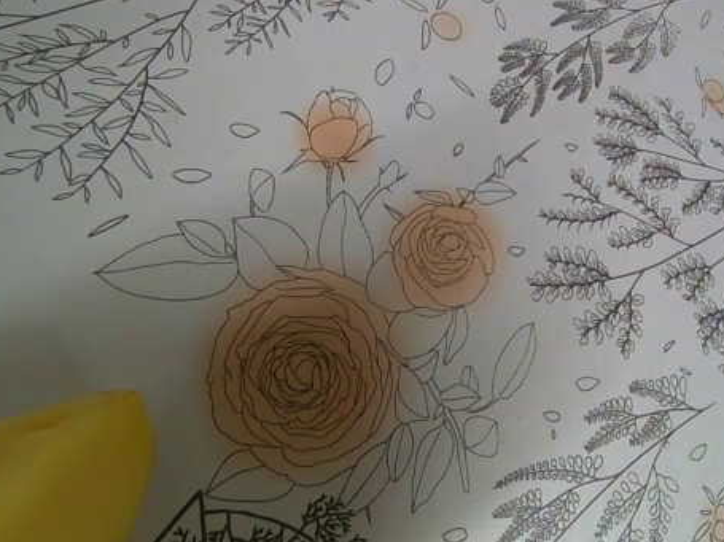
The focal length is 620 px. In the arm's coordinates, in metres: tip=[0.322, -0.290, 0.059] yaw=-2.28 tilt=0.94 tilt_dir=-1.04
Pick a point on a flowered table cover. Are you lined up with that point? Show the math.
Flowered table cover: at (452, 148)
Where the gripper would land if lowered straight down: (376, 428)
Gap right in the picture ≈ 0.018 m
Gap up in the picture ≈ 0.068 m
Picture right, in the arm's axes = (cos(yaw), sin(yaw)) = (cos(-2.28), sin(-2.28)) = (-0.651, -0.759)
Picture up, in the arm's axes = (-sin(yaw), cos(yaw)) = (0.759, -0.651)
Move = gap right * picture right + gap up * picture up = 0.018 * (-0.651, -0.759) + 0.068 * (0.759, -0.651) = (0.040, -0.058) m
New position = tip + move = (0.322, -0.290) + (0.040, -0.058) = (0.362, -0.348) m
Distance to move = sqrt(0.040^2 + (-0.058)^2) = 0.070 m
Lined up (within 0.02 m)? 0.070 >= 0.02, so no
